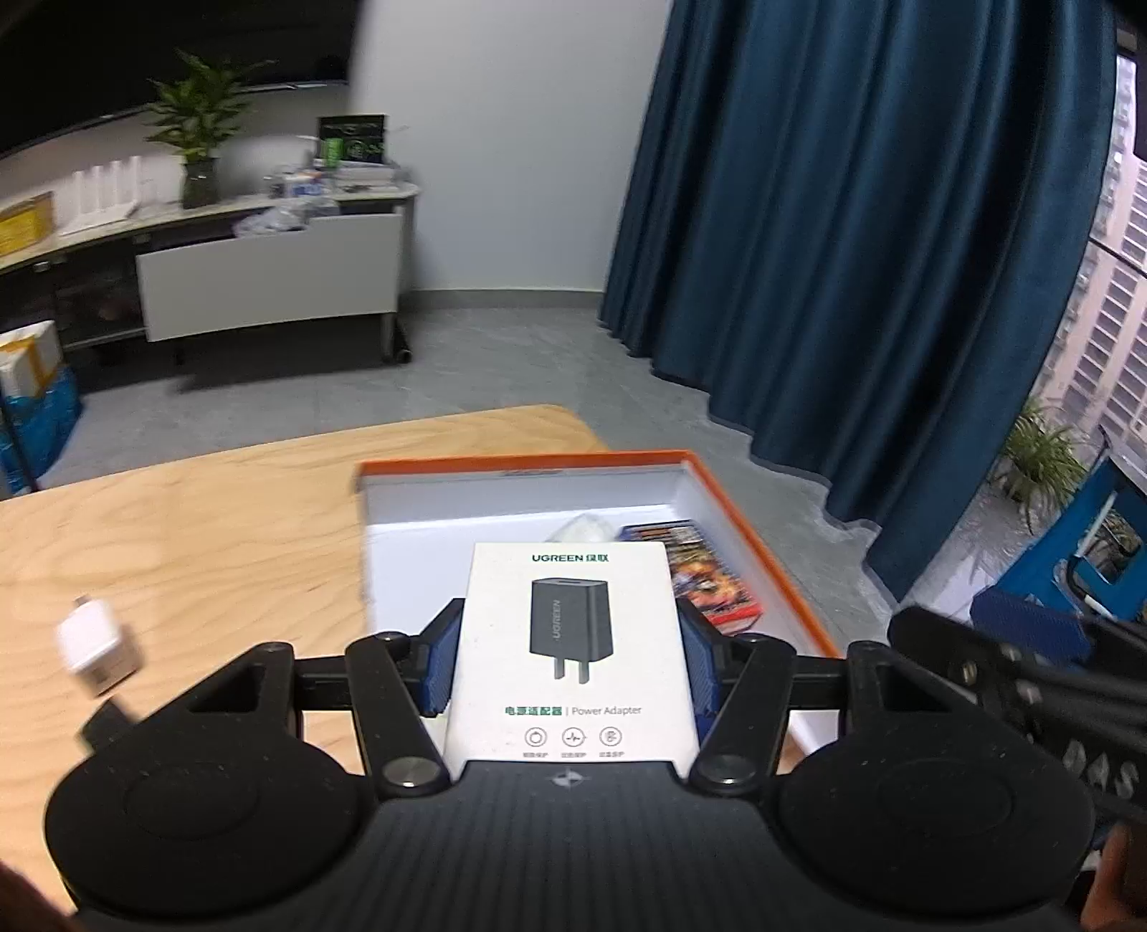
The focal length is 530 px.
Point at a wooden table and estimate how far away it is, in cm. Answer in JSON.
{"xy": [214, 538], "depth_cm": 29.6}
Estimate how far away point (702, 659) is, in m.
0.108
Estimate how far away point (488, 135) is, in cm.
132.0
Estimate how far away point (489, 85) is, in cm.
120.8
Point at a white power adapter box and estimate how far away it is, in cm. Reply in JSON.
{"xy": [565, 645], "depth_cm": 11.3}
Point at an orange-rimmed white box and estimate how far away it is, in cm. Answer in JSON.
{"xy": [759, 544], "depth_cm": 31.2}
